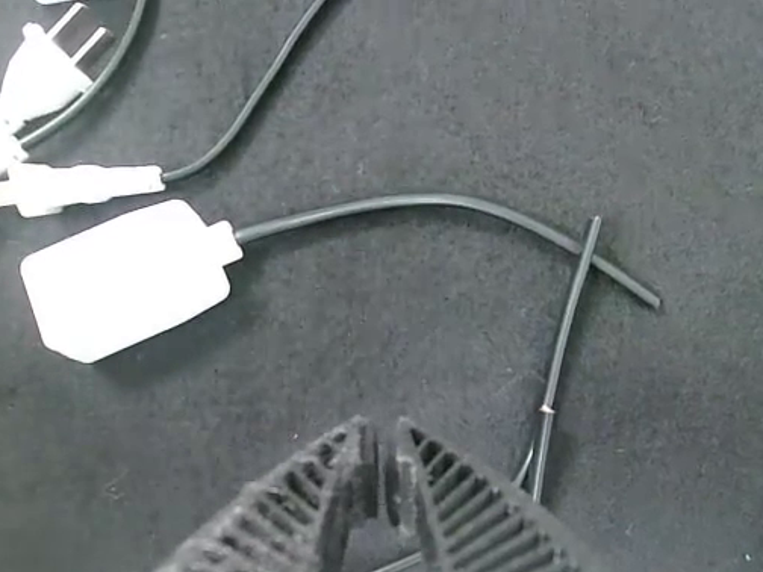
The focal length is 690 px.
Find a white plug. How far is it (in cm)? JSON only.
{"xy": [132, 277], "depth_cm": 18.6}
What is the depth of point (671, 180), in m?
0.194
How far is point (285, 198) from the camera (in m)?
0.204
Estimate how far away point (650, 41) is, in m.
0.201
